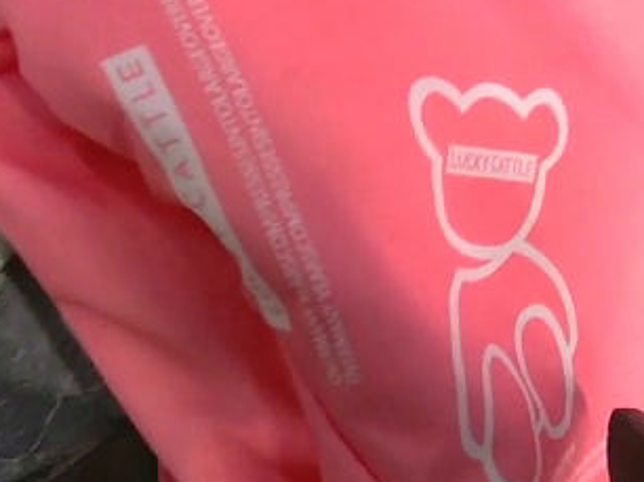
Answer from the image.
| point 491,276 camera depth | 12.5 centimetres |
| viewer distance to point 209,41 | 10.1 centimetres |
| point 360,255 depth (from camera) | 11.2 centimetres |
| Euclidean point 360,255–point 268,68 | 2.7 centimetres |
